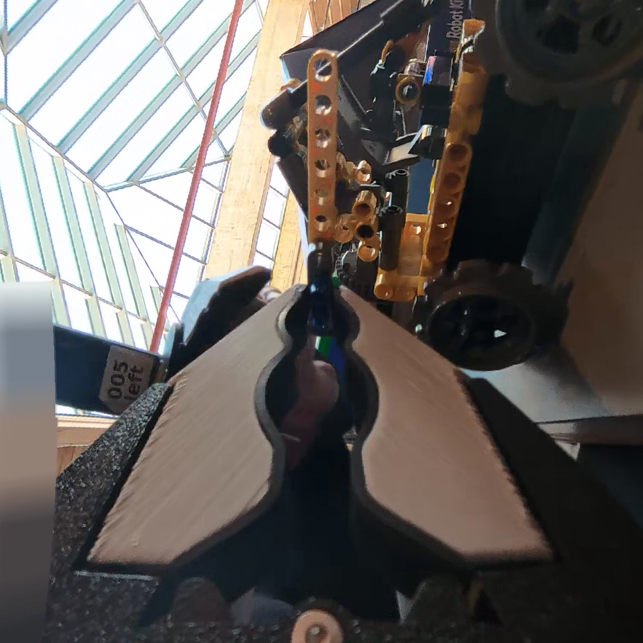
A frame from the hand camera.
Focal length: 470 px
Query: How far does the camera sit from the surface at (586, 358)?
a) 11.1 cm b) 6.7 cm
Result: a
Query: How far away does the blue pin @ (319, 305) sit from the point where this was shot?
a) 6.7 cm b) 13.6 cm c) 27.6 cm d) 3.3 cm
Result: b
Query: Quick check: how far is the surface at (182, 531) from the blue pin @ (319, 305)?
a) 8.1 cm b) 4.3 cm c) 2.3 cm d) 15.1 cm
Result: a
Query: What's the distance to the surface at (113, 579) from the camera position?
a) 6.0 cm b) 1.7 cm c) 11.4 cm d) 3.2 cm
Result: a
